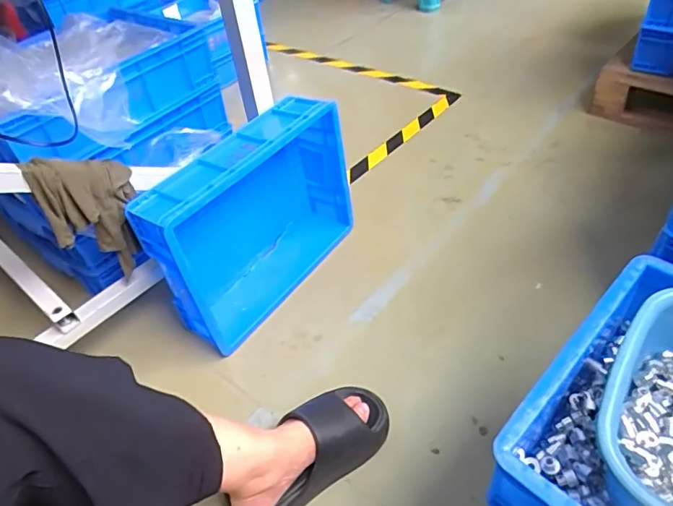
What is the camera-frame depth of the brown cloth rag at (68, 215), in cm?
75.1
